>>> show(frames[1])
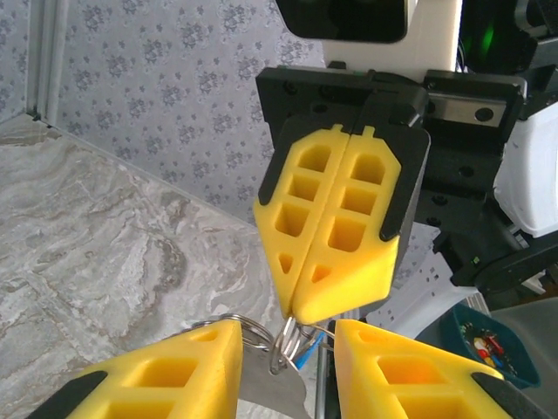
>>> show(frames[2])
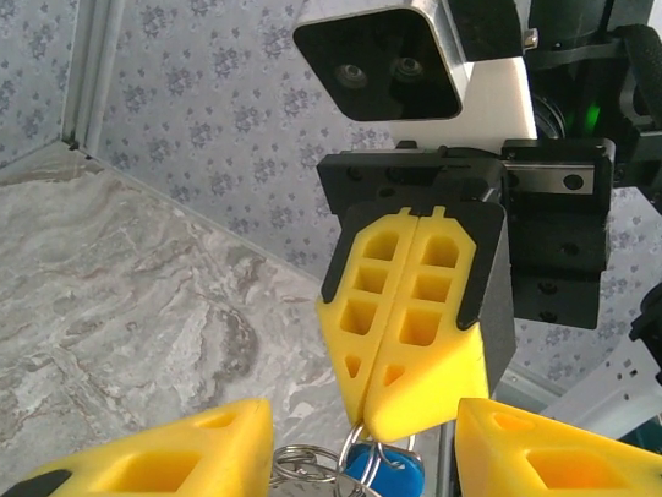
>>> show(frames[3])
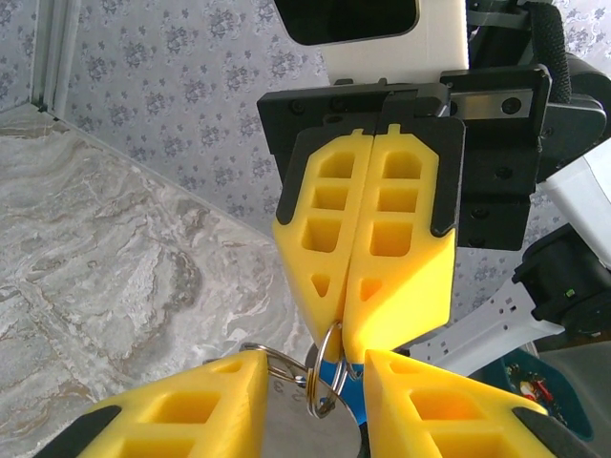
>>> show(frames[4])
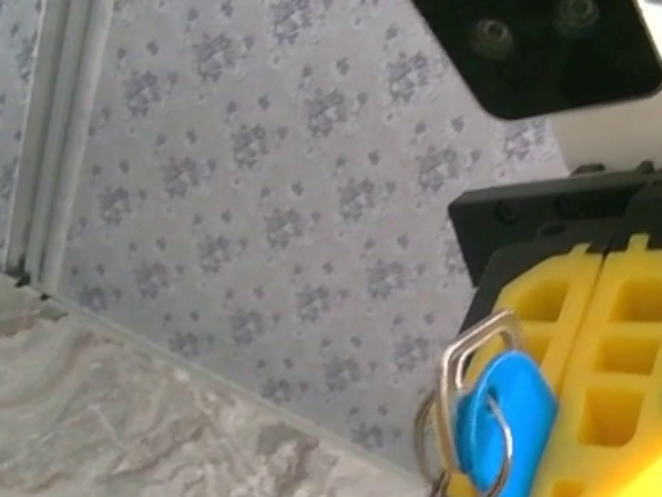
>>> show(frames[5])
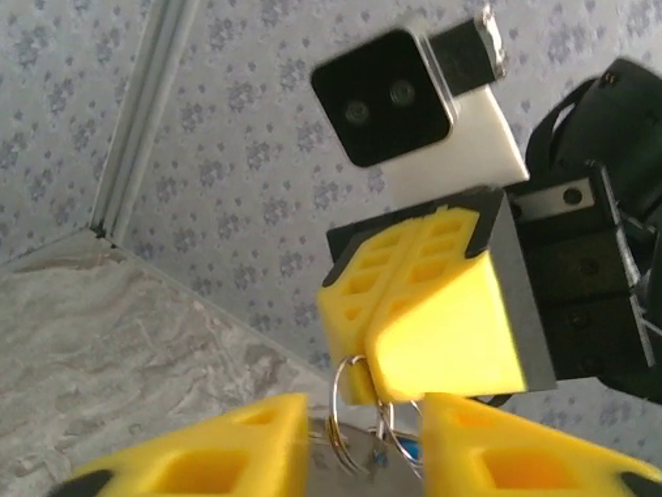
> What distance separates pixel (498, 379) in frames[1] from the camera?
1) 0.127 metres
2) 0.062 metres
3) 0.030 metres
2
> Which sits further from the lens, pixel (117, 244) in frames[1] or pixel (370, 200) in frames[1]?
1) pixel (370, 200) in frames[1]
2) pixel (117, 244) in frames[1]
2
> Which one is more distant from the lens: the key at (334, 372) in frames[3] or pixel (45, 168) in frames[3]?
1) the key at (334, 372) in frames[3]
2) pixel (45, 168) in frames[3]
2
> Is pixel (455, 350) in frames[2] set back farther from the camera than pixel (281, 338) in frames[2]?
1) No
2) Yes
1
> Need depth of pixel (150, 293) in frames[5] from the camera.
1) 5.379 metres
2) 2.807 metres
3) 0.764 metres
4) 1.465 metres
3
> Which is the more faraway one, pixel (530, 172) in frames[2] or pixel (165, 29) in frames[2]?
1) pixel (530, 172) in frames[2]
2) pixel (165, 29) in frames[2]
2
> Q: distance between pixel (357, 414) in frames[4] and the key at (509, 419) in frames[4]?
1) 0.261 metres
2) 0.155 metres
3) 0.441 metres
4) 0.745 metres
4
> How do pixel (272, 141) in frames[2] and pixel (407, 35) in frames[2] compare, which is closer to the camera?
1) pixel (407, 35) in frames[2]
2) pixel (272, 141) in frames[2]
1
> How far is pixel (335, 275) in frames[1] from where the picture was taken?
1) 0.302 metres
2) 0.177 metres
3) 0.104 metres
3
